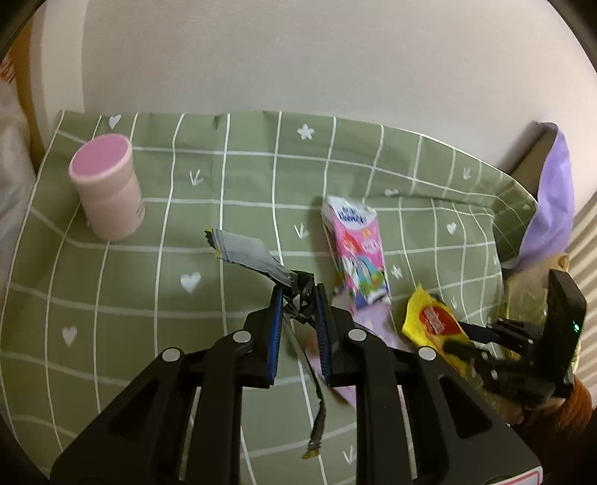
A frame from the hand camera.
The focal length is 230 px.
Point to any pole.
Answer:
Pole not visible
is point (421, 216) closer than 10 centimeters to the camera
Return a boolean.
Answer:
False
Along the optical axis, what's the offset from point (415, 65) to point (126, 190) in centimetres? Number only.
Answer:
-2.3
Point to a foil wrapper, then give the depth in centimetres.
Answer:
(248, 253), 10.3 centimeters
